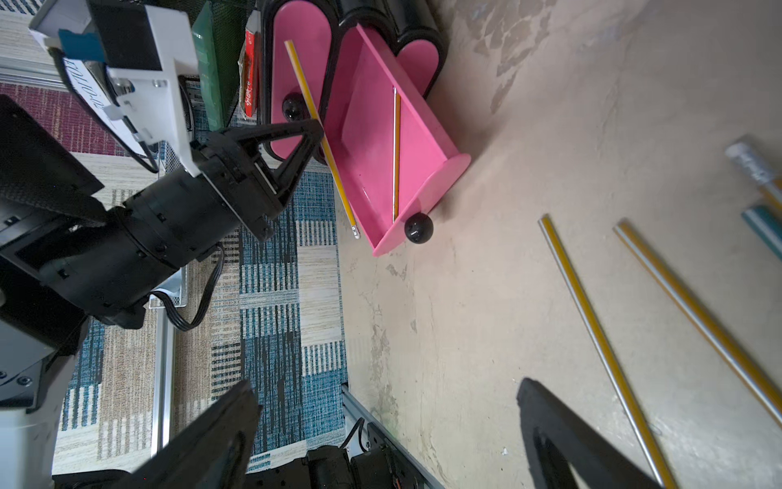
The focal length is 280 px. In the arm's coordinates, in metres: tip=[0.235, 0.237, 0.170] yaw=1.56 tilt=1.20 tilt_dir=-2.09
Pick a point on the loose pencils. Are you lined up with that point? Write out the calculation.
Loose pencils: at (602, 339)
Where the gripper would land if it went straight down: (637, 339)
Error right in the image: about -0.017 m
Error up in the image: about -0.004 m
Image right, in the arm's axes = (cos(yaw), sin(yaw)) = (cos(1.56), sin(1.56)) = (0.011, 1.000)
Image up, in the arm's axes = (-sin(yaw), cos(yaw)) = (-1.000, 0.011)
Move = error right * image right + error up * image up = -0.017 * (0.011, 1.000) + (-0.004) * (-1.000, 0.011) = (0.004, -0.017) m
New position = tip + move = (0.235, 0.237) + (0.004, -0.017) = (0.239, 0.220) m
Length of the move = sqrt(0.004^2 + (-0.017)^2) = 0.017 m
Lined up (within 0.02 m)? 0.017 < 0.02, so yes
